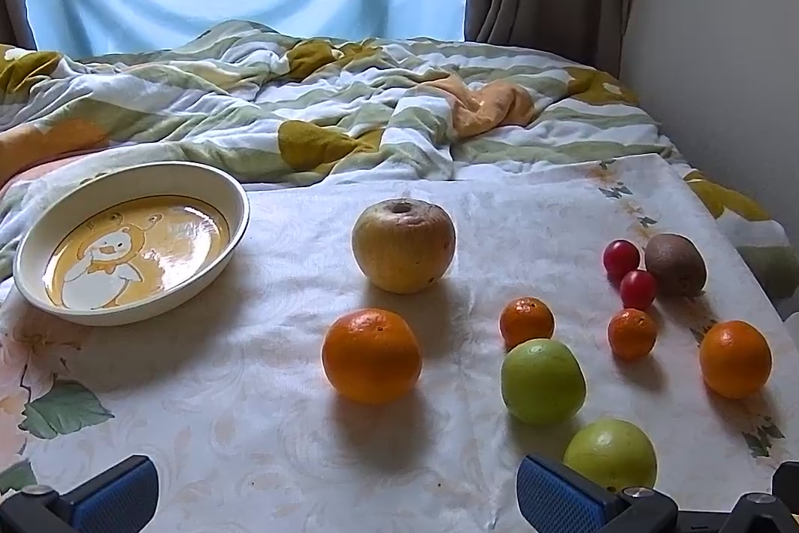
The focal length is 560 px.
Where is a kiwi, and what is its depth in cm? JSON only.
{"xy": [676, 264], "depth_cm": 36.5}
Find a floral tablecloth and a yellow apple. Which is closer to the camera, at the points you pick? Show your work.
Floral tablecloth: pixel (262, 484), depth ~ 29.5 cm
Yellow apple: pixel (403, 245), depth ~ 35.4 cm
Depths: 29.5 < 35.4
Answer: floral tablecloth
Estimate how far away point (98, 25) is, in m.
1.360
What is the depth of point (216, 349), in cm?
36.1
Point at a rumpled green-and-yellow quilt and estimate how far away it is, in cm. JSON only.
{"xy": [187, 108], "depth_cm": 94.7}
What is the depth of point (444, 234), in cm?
36.3
